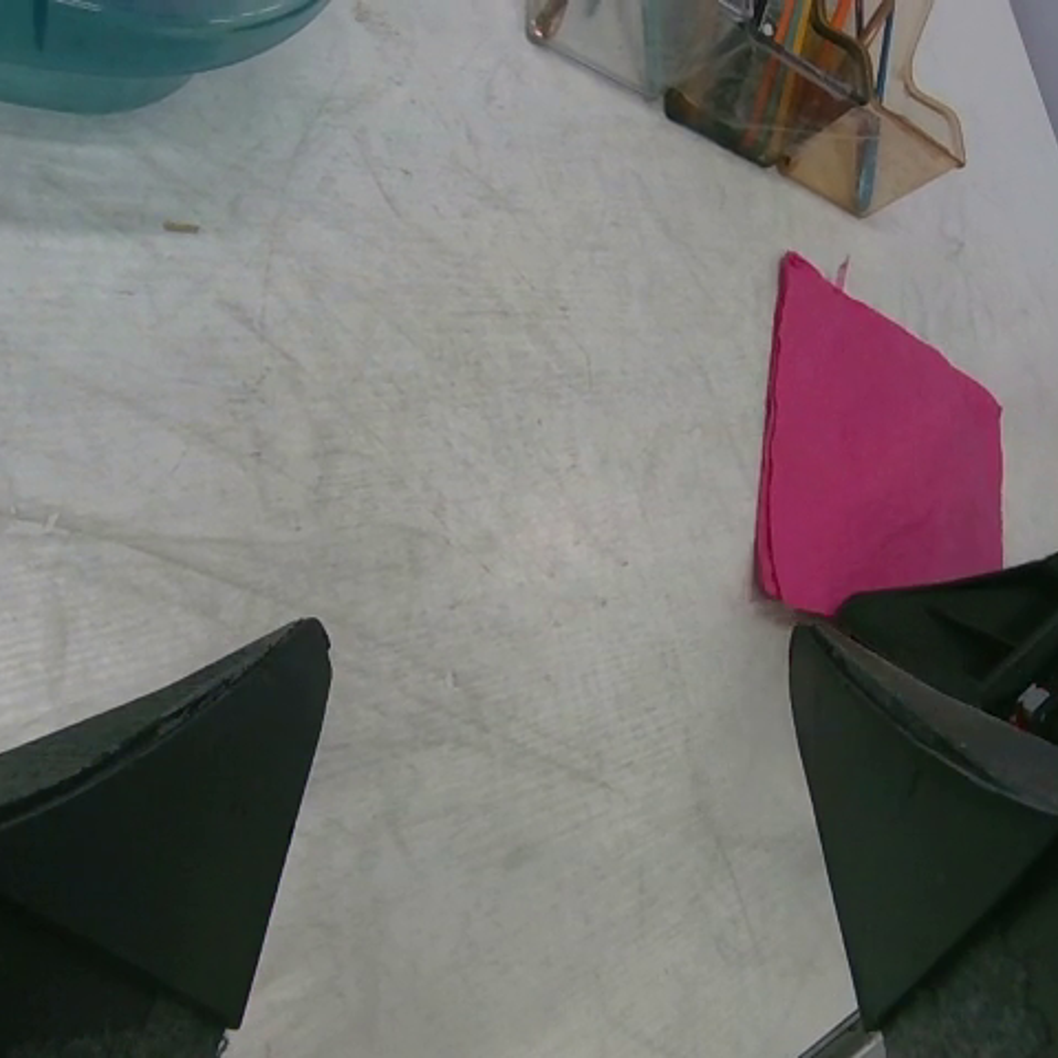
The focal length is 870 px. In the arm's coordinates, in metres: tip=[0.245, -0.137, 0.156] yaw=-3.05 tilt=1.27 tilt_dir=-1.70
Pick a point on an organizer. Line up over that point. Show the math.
Organizer: at (794, 87)
Going straight down, the gripper lands at: (303, 714)
Offset right in the image ≈ 0.178 m
Offset up in the image ≈ 0.299 m
Image right, in the arm's axes = (cos(yaw), sin(yaw)) = (cos(-3.05), sin(-3.05)) = (-0.996, -0.091)
Image up, in the arm's axes = (-sin(yaw), cos(yaw)) = (0.091, -0.996)
Move = offset right × image right + offset up × image up = 0.178 × (-0.996, -0.091) + 0.299 × (0.091, -0.996) = (-0.150, -0.314) m
New position = tip + move = (0.245, -0.137) + (-0.150, -0.314) = (0.095, -0.451) m
Length of the move = √((-0.150)² + (-0.314)²) = 0.348 m
Lined up to begin with (within 0.02 m)? 0.348 ≥ 0.02, so no
